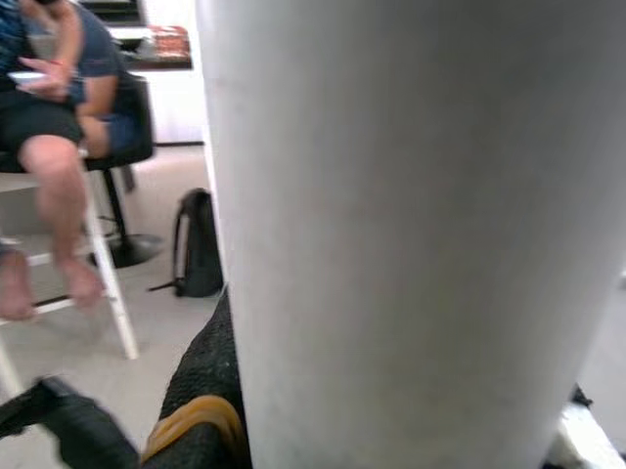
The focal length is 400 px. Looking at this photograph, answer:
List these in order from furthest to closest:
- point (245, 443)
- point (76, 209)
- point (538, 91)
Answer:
point (76, 209) > point (245, 443) > point (538, 91)

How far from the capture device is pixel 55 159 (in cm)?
88.8

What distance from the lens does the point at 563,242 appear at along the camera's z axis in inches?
1.91

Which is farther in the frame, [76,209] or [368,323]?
[76,209]

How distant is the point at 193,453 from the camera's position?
2.44 inches

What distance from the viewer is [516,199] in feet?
0.15

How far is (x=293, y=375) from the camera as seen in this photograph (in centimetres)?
6.3

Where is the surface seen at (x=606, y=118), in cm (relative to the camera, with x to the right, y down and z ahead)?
(3.3, -1.2, 4.4)

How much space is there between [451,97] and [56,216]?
108.0 cm

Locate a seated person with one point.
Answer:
(59, 108)

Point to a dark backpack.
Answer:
(197, 245)

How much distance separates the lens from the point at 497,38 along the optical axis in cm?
4.2

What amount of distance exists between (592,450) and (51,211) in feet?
3.54

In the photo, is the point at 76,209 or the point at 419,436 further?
the point at 76,209

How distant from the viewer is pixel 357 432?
0.06 m

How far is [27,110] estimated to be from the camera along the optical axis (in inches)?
36.22

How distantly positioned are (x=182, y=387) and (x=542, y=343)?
0.06 metres

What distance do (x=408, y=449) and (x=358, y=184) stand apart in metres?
0.05

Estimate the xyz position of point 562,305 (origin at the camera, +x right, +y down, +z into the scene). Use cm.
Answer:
(3.3, 1.0, 5.3)
